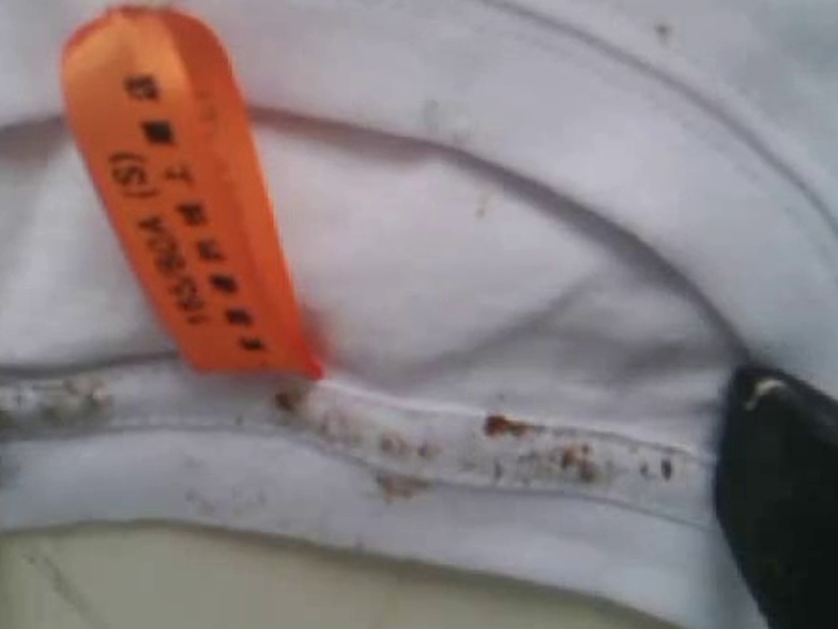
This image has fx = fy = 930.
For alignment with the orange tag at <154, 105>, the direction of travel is left.
